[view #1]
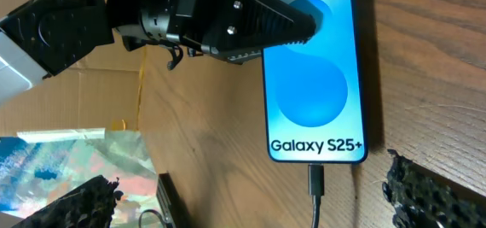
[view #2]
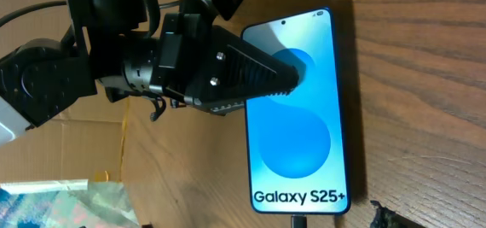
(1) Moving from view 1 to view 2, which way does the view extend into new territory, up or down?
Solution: up
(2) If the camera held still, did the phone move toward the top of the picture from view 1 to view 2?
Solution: no
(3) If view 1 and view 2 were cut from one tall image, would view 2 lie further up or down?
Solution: up
